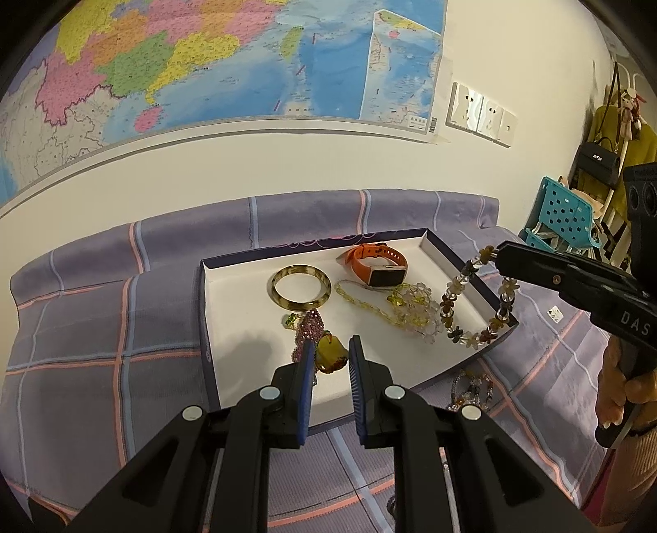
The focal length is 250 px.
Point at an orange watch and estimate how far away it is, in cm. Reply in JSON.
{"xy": [375, 274], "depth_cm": 26.7}
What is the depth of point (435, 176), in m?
0.420
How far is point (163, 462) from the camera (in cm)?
4.5
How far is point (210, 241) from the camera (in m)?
0.309
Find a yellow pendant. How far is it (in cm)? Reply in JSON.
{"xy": [331, 356], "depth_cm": 11.9}
